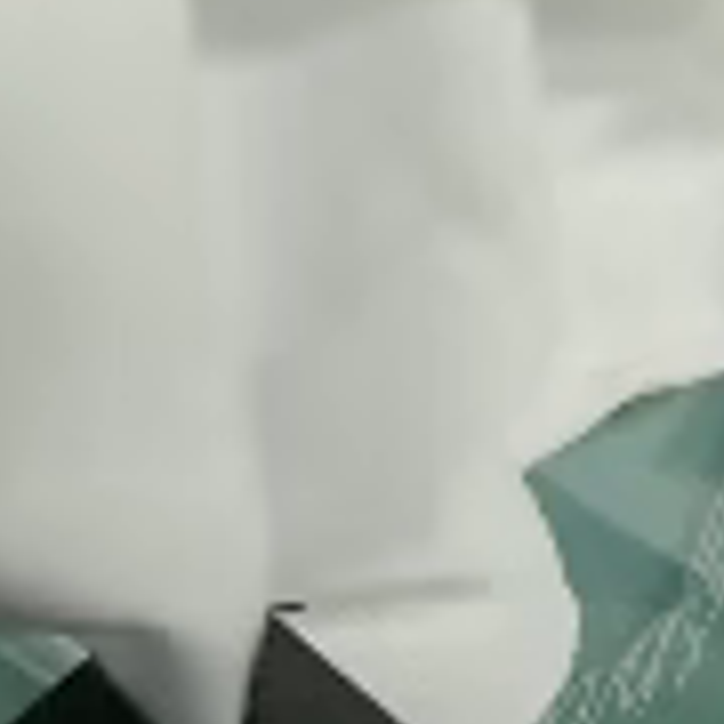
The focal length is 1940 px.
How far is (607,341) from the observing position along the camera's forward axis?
0.24 meters

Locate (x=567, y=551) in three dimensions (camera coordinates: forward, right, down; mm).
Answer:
(261, 27, 25)

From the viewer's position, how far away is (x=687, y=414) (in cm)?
27.1

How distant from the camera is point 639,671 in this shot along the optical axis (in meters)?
0.30

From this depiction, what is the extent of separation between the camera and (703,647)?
31.4 cm

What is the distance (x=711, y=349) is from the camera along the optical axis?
0.25 metres

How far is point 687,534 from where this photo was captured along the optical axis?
290 mm

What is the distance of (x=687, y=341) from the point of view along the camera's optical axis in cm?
24.9

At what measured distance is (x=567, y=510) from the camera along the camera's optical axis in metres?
0.26

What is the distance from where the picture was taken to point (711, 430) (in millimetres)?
280
